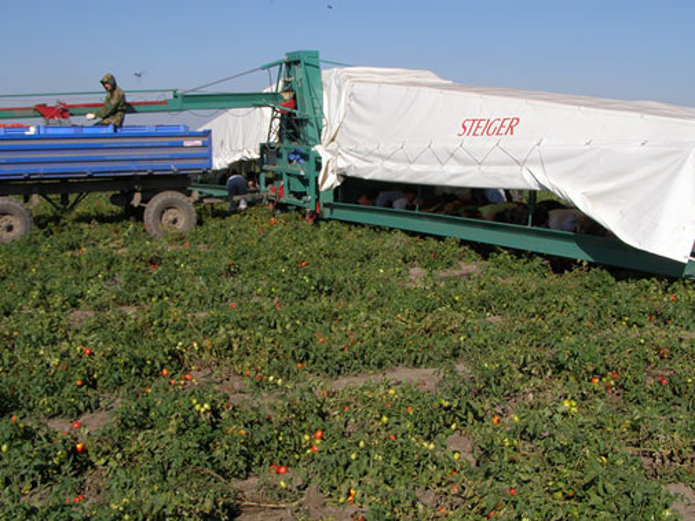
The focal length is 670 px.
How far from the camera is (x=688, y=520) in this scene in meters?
3.89

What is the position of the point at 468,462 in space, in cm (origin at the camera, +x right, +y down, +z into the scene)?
(74, 125, 416)

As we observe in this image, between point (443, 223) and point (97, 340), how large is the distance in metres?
6.23

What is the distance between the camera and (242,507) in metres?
3.96

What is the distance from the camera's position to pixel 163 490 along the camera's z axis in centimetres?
376

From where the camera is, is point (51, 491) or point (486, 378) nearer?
point (51, 491)

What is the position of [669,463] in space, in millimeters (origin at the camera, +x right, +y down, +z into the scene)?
(2076, 1314, 4405)

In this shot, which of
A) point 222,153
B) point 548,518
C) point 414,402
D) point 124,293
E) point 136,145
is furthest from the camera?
point 222,153

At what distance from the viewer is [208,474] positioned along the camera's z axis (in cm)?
409

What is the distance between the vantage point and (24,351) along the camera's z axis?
19.6 feet

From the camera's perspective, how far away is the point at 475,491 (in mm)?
3926

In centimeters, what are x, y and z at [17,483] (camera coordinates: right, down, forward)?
(-198, 134, 396)

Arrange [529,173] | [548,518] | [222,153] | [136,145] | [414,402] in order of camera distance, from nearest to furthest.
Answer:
[548,518] → [414,402] → [529,173] → [136,145] → [222,153]

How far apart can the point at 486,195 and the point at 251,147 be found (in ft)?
24.3

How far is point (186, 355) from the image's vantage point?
237 inches

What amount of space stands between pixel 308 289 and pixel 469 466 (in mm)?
4150

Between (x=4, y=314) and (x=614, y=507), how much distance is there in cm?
650

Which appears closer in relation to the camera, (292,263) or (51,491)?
(51,491)

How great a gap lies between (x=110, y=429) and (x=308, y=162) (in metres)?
9.26

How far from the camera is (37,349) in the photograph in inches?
237

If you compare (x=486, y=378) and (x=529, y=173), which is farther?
(x=529, y=173)

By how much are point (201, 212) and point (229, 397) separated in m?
9.97

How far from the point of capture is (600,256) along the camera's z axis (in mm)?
8701
